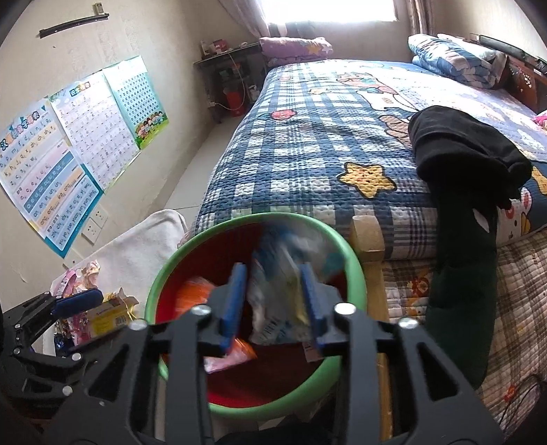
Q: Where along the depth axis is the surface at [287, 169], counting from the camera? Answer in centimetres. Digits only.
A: 37.4
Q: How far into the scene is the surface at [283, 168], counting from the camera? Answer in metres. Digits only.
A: 0.382
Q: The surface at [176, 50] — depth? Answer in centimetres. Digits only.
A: 126.7
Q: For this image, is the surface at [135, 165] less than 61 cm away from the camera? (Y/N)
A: N
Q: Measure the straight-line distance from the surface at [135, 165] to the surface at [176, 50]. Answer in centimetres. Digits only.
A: 118.3
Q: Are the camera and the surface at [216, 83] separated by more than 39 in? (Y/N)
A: Y
